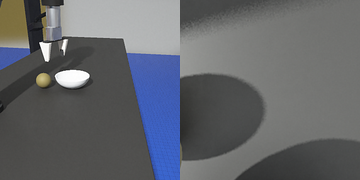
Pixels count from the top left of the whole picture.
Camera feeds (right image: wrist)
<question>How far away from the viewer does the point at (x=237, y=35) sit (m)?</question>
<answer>Somewhere near 0.197 metres.</answer>
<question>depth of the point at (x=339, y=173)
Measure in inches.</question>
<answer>The camera is 8.8 inches from the point at (x=339, y=173).</answer>
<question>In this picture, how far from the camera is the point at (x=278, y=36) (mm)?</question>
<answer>I'd estimate 196 millimetres.</answer>
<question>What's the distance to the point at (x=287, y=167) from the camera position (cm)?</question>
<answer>The point at (x=287, y=167) sits about 22.6 centimetres away.</answer>
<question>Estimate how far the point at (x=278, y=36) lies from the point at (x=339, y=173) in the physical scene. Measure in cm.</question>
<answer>Roughly 10.0 centimetres.</answer>
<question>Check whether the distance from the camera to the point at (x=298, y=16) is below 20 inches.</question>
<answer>yes</answer>
